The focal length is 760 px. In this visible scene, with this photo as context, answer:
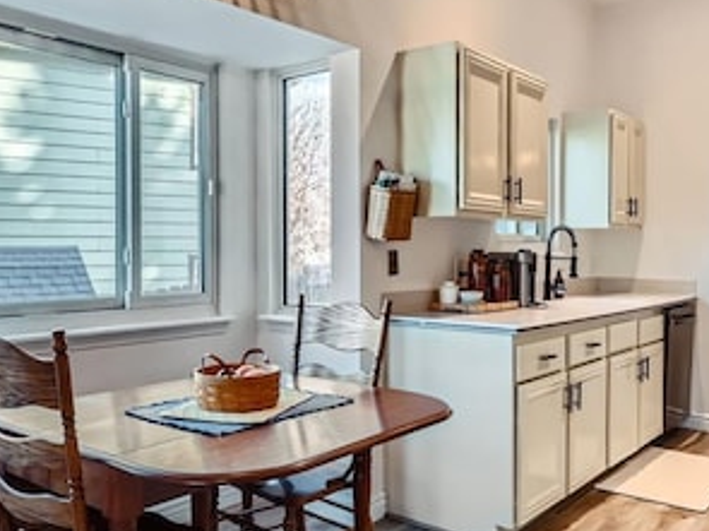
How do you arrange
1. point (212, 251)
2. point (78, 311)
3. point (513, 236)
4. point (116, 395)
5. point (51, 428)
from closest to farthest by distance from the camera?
point (51, 428) → point (116, 395) → point (78, 311) → point (212, 251) → point (513, 236)

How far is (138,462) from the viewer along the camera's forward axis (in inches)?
63.5

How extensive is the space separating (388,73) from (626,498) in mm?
2312

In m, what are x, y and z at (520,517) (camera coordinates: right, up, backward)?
(0.65, -0.99, -3.09)

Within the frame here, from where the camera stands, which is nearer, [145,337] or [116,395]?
[116,395]

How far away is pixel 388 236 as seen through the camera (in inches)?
133

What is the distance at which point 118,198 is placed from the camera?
3.10m

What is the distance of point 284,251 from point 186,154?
2.14 feet

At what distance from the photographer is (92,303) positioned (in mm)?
3009

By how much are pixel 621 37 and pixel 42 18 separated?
158 inches

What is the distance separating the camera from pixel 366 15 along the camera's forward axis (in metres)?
3.39

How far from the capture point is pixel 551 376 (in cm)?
332

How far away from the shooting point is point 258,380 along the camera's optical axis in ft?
6.75

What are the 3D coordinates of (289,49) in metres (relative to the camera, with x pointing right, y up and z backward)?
(-0.29, 0.95, -3.30)

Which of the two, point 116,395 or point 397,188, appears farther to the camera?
point 397,188

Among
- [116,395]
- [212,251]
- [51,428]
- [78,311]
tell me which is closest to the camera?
[51,428]

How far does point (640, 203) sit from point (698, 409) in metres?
1.39

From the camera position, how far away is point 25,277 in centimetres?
278

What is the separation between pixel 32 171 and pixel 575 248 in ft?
11.3

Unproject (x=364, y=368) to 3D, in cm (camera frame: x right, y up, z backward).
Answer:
(3, -43, -319)

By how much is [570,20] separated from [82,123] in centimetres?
348

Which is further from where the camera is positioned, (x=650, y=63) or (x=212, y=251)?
(x=650, y=63)

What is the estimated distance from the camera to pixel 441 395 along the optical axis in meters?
3.28
